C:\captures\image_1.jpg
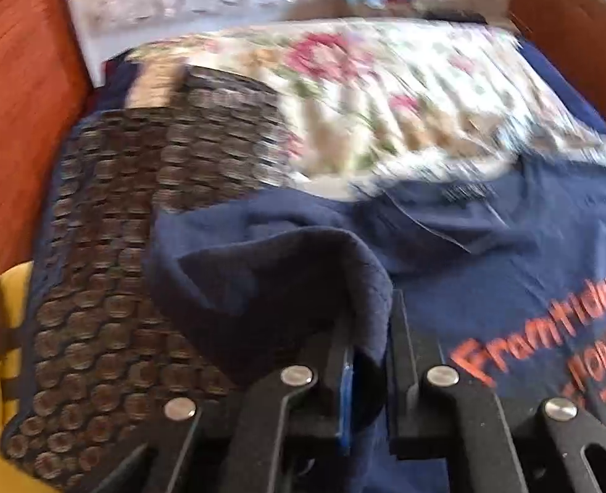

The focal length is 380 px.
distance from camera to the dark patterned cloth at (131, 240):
23.9 cm
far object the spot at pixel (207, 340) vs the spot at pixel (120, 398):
The spot at pixel (120, 398)
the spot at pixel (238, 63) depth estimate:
100.6 cm
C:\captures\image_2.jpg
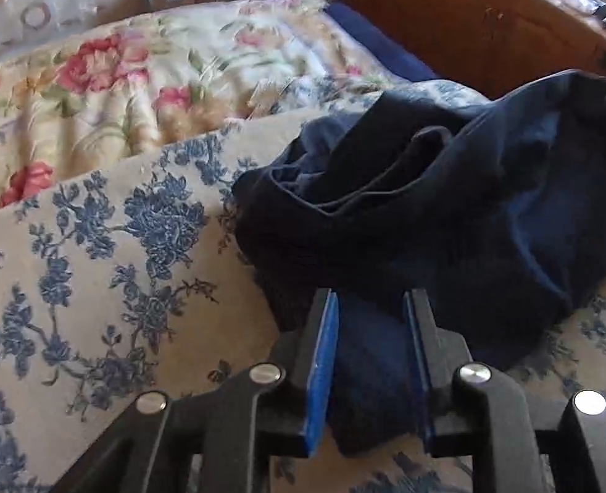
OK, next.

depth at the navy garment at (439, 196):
16.2 cm
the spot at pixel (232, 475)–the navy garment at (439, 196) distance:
14.4 cm
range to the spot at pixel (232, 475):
5.4 cm
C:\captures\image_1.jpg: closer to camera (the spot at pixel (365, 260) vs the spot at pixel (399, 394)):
The spot at pixel (399, 394)
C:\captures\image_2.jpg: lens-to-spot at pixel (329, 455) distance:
15.0 cm
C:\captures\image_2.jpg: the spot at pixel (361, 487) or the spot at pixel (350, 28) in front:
The spot at pixel (361, 487)
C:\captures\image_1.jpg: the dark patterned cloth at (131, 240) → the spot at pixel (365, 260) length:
18.9 cm
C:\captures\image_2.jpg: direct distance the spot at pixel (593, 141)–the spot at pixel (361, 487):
24.0 cm
